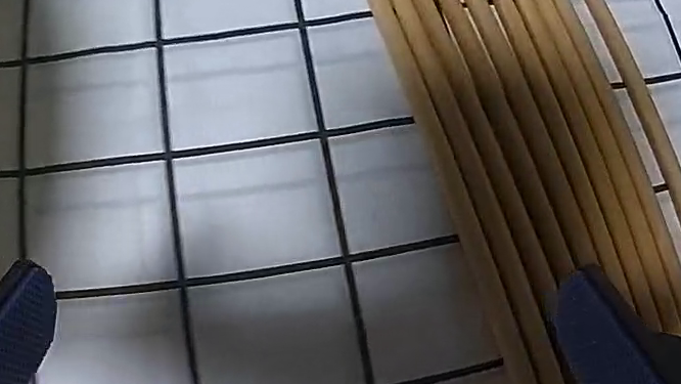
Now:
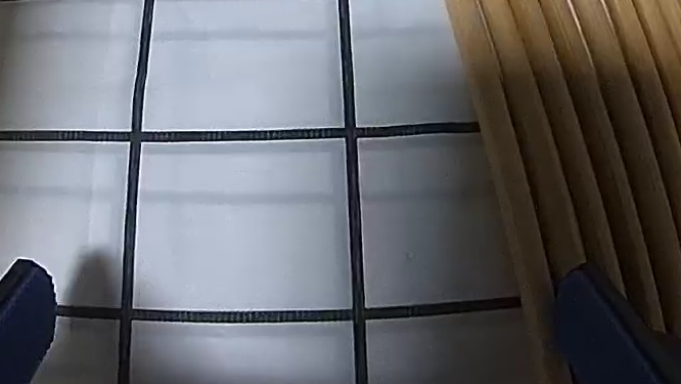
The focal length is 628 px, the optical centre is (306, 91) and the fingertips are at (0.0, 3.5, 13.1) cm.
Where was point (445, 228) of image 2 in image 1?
[399, 193]
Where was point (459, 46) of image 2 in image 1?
[394, 66]
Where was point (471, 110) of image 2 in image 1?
[408, 109]
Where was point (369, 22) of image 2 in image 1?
[326, 52]
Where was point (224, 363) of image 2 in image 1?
[256, 307]
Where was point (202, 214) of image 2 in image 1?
[225, 205]
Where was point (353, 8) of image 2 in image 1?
[312, 43]
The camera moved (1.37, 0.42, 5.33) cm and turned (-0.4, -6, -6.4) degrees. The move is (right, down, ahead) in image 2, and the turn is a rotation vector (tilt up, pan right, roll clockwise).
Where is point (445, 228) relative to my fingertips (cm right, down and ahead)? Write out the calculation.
Match in image 1: (399, 193)
Lens distortion: too large to triangulate
Estimated depth ≈ 12.5 cm
Right of the camera ≈ 2.9 cm
Down from the camera ≈ 2.8 cm
Offset = (right, down, depth) − fingertips = (2.9, 2.8, 12.5) − (0.0, 3.5, 13.1) = (2.9, -0.7, -0.6) cm
Between the fingers? maybe
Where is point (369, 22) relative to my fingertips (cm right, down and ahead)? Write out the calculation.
Match in image 1: (326, 52)
Lens distortion: small
Without the rotation = (326, 52) rotated by (0.4, 6, 6.4) degrees = (397, 53)
Parallax in y = 53 − 22 = 31 px
Pixels from centre = 53 − 91 = -38 px
Depth = (focal length × move down − pixels from centre × move ahead) ÷ parallax = (628 × 0.42 − (-38) × 5.33) ÷ 31 = (263.76 − (-202.54)) ÷ 31 = 466.3 ÷ 31 = 15.0 cm
Right of the camera = (x − centre x) × depth ÷ focal length = (369 − 306) × 15.0 ÷ 628 = 1.5 cm
Down from the camera = (y − centre y) × depth ÷ focal length = (22 − 91) × 15.0 ÷ 628 = -1.6 cm
Offset = (right, down, depth) − fingertips = (1.5, -1.6, 15.0) − (0.0, 3.5, 13.1) = (1.5, -5.1, 1.9) cm
Between the fingers? no
